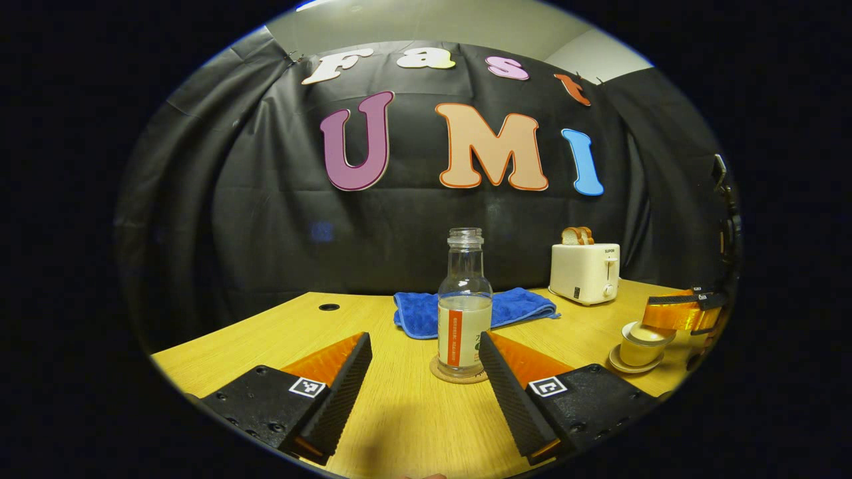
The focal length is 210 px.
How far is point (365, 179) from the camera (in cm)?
53.8
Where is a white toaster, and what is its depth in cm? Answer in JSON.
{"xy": [584, 263], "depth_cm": 39.6}
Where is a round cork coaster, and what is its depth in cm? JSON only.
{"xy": [442, 376], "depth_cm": 19.7}
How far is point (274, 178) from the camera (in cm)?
53.1
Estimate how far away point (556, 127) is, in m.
0.533
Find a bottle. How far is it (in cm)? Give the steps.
Position in the image: (466, 293)
Opposite edges: (438, 302), (492, 302)
Apparent size = 492 - 438 = 54 px
True size ~ 5.2 cm
Distance = focal length * true size / apparent size = 210 * 5.2 / 54 = 20.2 cm
